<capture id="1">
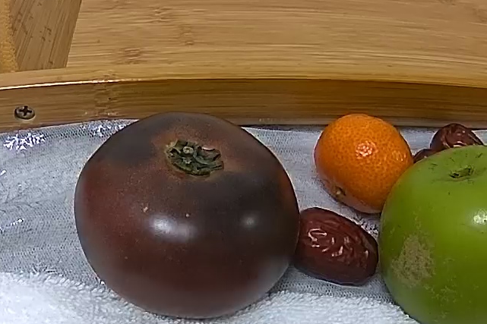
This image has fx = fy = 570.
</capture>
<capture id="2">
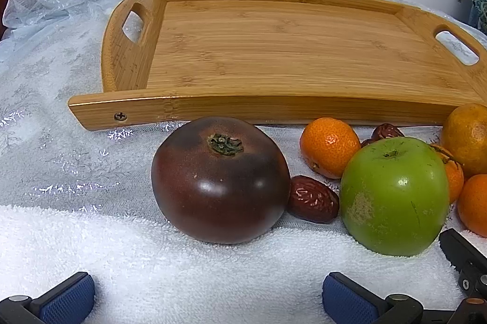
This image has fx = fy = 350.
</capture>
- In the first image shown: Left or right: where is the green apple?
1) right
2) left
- 1
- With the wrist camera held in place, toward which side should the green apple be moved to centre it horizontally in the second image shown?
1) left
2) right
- 1
